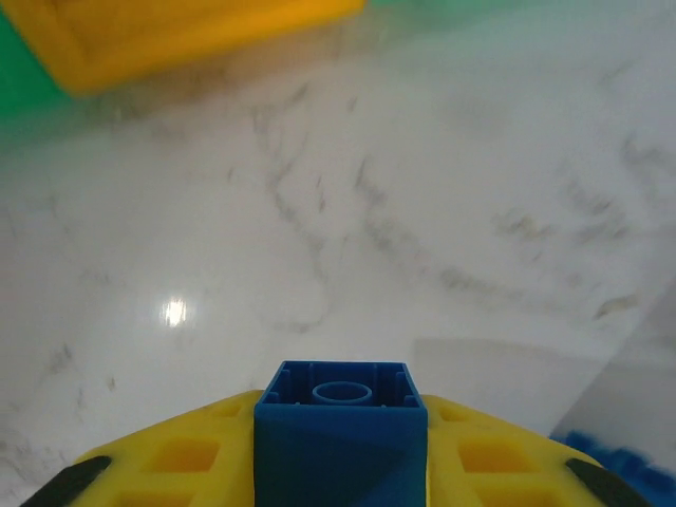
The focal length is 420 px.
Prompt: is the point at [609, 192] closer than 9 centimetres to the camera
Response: no

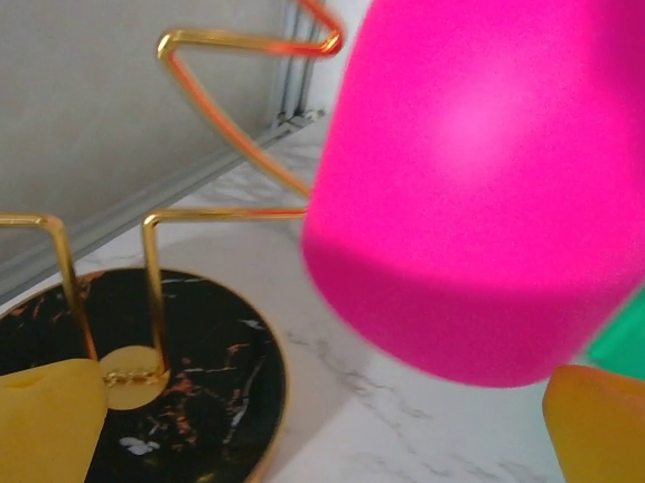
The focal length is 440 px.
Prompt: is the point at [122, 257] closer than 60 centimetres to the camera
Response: yes

